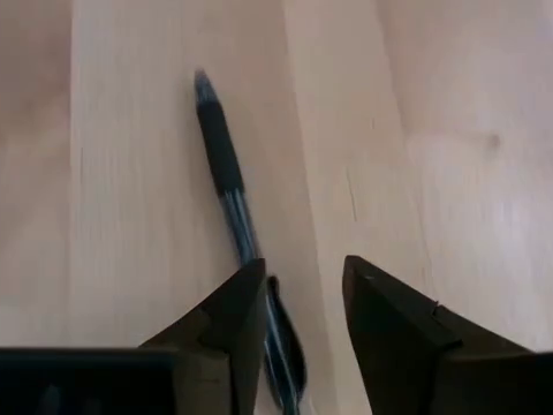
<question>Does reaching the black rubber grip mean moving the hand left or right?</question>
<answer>Left.</answer>
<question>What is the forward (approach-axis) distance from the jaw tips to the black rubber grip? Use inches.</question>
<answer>2.0 in.</answer>
